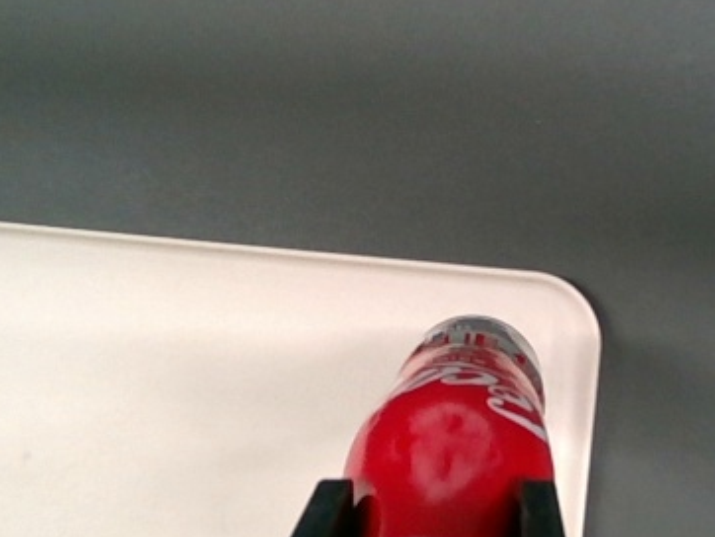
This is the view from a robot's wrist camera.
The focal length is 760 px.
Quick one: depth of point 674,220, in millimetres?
358 mm
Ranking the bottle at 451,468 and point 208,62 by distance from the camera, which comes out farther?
point 208,62
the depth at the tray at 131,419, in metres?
0.431 m
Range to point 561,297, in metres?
0.372 m
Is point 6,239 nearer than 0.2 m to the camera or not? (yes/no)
no
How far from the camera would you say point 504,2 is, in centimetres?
37.7 cm
